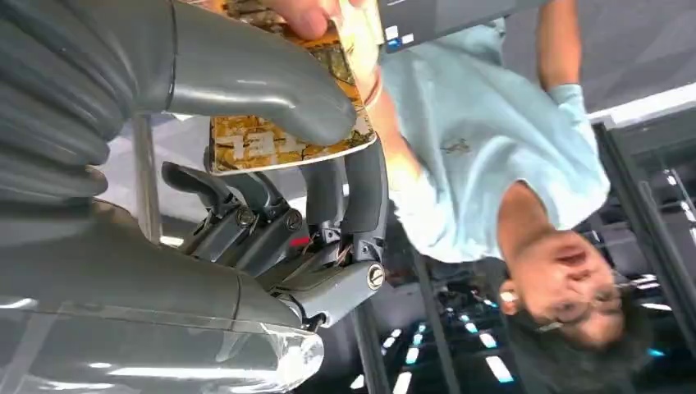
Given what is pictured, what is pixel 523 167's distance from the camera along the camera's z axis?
24.69 inches
